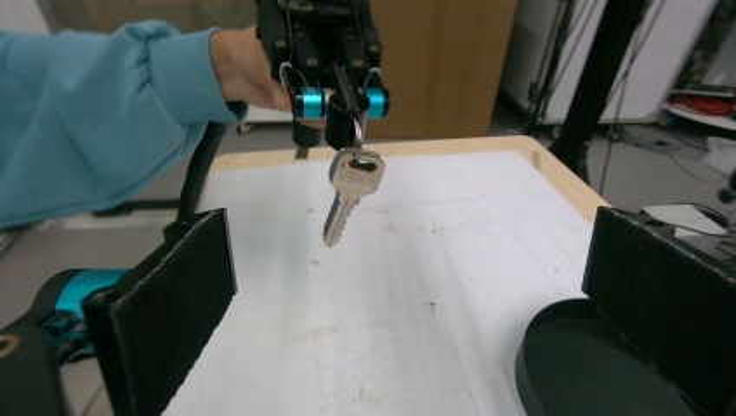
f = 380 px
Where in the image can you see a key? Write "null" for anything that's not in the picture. 348,203
